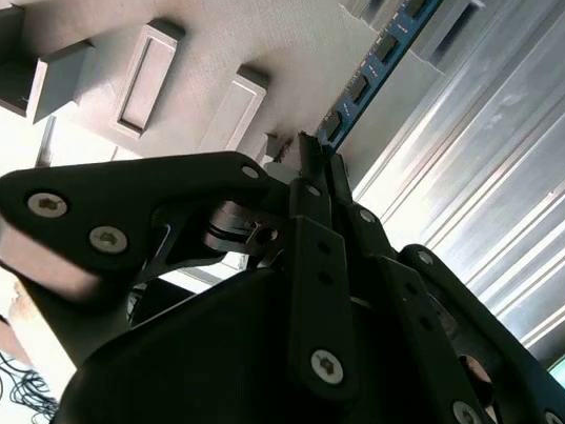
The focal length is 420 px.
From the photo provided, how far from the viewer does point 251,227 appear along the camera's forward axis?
11.4cm

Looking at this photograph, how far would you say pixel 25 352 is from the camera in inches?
3.36

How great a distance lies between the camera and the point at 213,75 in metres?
0.210

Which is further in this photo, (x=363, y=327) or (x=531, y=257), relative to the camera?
(x=531, y=257)

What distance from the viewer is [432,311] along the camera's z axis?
0.092 m

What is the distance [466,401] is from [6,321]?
89 millimetres

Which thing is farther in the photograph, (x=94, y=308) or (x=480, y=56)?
(x=480, y=56)

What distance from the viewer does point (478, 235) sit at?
264 millimetres

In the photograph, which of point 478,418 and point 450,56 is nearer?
point 478,418

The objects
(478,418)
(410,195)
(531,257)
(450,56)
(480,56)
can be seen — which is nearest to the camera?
(478,418)

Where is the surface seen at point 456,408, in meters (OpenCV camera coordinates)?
(0.029, 0.033, 0.070)

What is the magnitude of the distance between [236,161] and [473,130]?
0.163 m

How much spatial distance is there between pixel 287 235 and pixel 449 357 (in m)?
0.042

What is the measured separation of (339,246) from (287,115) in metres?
0.135

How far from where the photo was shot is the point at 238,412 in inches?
2.44

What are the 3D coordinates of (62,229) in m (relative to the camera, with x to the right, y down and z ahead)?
(-0.039, 0.003, 0.073)

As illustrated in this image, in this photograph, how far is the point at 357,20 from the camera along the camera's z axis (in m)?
0.193

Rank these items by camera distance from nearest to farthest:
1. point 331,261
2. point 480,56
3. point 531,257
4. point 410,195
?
point 331,261 < point 480,56 < point 410,195 < point 531,257

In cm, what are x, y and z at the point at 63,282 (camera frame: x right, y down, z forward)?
(-3.7, 1.2, 7.1)

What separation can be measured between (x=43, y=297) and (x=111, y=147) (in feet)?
0.615

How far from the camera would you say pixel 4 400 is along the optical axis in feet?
5.409

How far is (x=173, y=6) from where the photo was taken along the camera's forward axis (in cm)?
19.3

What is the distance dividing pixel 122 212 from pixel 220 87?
0.145 metres
